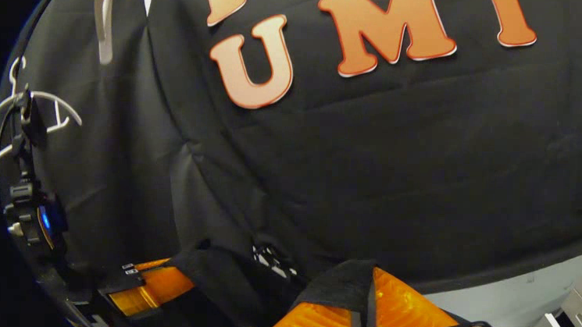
* **point (341,186) depth:** 84.8 cm
* **point (341,186) distance from point (376,241):** 31.6 cm
* **point (533,37) depth estimate:** 39.6 cm
* **point (348,174) distance to camera:** 81.8 cm
* **proximity winner point (376,241) vs point (432,192):** point (432,192)
* **est. distance point (432,192) to point (440,192):** 3.0 cm
* **measured depth of point (387,197):** 80.9 cm
